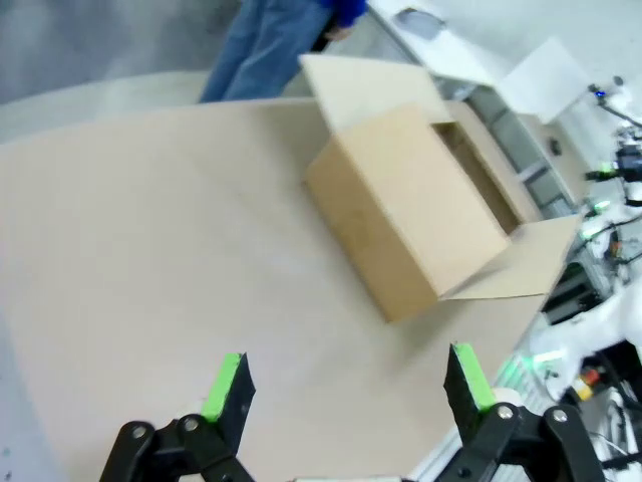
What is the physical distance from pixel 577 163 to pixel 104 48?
2.811 m

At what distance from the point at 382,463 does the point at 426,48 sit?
126.0 cm

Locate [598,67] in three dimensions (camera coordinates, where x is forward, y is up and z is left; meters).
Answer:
(2.105, 1.470, -2.280)

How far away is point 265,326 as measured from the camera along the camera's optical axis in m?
0.408

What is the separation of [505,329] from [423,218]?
0.353 m

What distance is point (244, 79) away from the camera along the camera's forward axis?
126.1 cm

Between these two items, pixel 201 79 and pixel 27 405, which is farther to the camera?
pixel 201 79

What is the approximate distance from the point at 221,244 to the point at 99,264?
0.482ft

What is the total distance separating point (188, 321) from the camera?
1.204 ft

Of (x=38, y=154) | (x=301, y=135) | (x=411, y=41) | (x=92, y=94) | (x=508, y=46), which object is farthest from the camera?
(x=508, y=46)

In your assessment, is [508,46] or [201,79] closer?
[201,79]

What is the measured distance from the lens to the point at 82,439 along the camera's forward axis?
0.257m

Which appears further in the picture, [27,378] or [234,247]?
[234,247]

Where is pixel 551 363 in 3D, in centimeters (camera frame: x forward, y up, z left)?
(80.8, -31.2, -61.7)

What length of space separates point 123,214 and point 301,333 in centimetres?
25.4

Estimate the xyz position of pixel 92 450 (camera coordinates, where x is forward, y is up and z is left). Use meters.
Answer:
(0.258, -0.193, 0.216)

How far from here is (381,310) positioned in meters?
0.500

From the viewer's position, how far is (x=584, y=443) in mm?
68

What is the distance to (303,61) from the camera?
46.6cm

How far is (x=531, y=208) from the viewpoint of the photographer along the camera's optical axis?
93.1cm

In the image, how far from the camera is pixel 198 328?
0.368m

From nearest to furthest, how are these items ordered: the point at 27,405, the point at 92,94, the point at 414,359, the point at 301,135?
the point at 27,405, the point at 414,359, the point at 301,135, the point at 92,94

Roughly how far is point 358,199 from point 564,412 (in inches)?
15.63
